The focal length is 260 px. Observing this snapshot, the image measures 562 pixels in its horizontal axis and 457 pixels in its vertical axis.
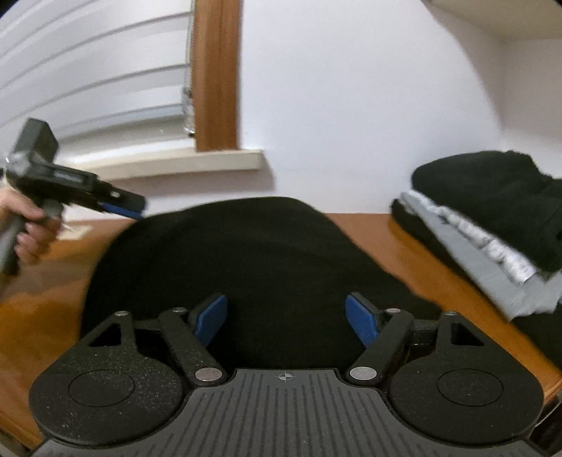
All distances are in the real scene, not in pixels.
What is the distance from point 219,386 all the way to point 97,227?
49.3 centimetres

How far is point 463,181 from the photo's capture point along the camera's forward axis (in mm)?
327

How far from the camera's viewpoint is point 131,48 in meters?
0.37

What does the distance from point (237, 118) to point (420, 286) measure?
0.36 metres

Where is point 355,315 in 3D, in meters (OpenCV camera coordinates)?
(0.032, 0.037, 0.115)

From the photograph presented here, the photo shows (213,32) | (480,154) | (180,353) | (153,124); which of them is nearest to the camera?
(180,353)

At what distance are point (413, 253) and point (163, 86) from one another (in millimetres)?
530

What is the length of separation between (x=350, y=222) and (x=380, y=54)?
0.31m

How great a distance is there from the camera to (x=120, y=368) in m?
0.05

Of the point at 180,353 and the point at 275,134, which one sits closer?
the point at 180,353

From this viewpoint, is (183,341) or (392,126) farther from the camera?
(392,126)

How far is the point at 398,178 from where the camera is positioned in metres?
0.47

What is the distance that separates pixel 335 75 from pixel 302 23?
11.1cm

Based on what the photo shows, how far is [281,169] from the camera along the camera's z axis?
17.45 inches

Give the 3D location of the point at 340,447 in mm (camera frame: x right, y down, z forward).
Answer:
(9, 37, 34)

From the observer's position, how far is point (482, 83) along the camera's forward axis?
0.39 meters

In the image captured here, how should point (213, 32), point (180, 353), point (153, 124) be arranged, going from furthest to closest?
point (153, 124) > point (213, 32) > point (180, 353)

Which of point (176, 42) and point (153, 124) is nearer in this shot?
point (176, 42)

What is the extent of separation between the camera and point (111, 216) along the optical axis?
44.2 centimetres

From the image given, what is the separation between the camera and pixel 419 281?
11.02 inches

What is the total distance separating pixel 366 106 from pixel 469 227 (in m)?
0.26

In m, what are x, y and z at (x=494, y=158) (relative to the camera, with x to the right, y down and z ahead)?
(0.383, -0.140, 0.357)

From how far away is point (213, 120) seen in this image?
1.273 feet
